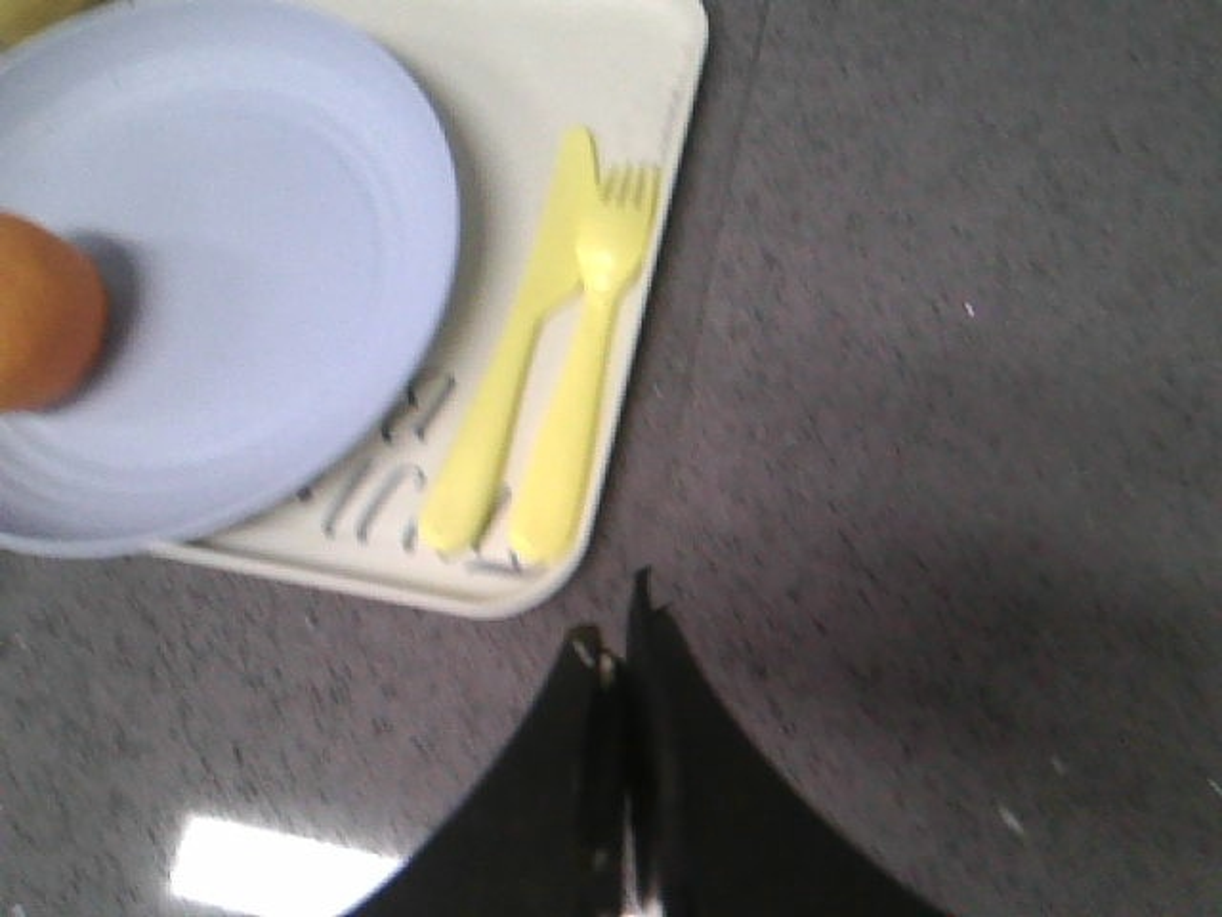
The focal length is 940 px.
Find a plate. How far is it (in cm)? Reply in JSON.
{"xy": [249, 163], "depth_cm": 37.0}
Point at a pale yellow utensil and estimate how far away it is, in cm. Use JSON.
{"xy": [617, 228], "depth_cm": 33.7}
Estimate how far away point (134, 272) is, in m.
0.361
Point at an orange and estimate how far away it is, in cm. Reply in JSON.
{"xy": [52, 295], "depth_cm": 30.7}
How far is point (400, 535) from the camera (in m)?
0.319
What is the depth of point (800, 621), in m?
0.304
